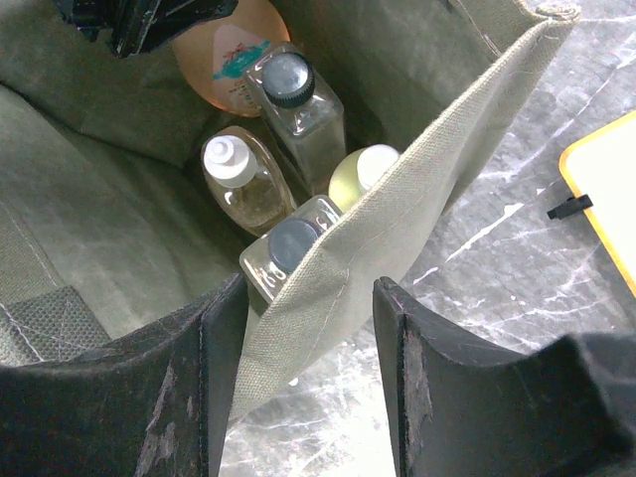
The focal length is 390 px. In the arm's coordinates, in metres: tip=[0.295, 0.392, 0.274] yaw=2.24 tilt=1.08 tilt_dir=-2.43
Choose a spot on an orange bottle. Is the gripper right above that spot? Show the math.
Orange bottle: at (215, 50)
Spot straight below the gripper: (317, 279)
Offset right in the image ≈ -0.088 m
Offset up in the image ≈ 0.178 m
Image right, in the arm's axes = (cos(yaw), sin(yaw)) = (cos(2.24), sin(2.24)) = (-0.620, 0.784)
Image up, in the arm's axes = (-sin(yaw), cos(yaw)) = (-0.784, -0.620)
Move = offset right * image right + offset up * image up = -0.088 * (-0.620, 0.784) + 0.178 * (-0.784, -0.620) = (-0.085, -0.179) m
Target = tip + move = (0.295, 0.392) + (-0.085, -0.179) = (0.210, 0.213) m
Length of the move = sqrt((-0.085)^2 + (-0.179)^2) = 0.198 m
Lined up (within 0.02 m)? 0.198 >= 0.02, so no
